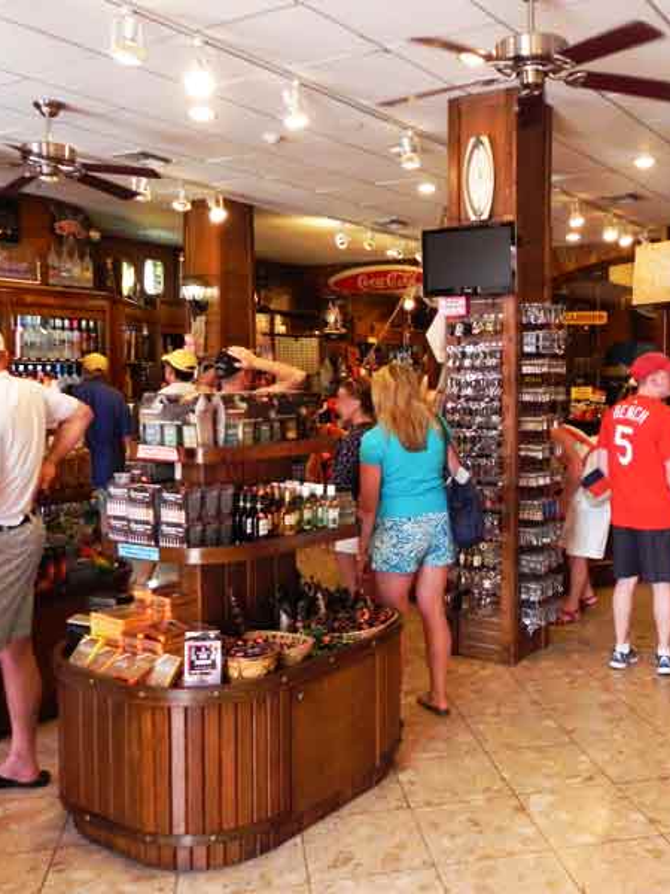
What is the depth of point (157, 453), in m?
3.142
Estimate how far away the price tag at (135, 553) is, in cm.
311.5
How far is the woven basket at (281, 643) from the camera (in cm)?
323.8
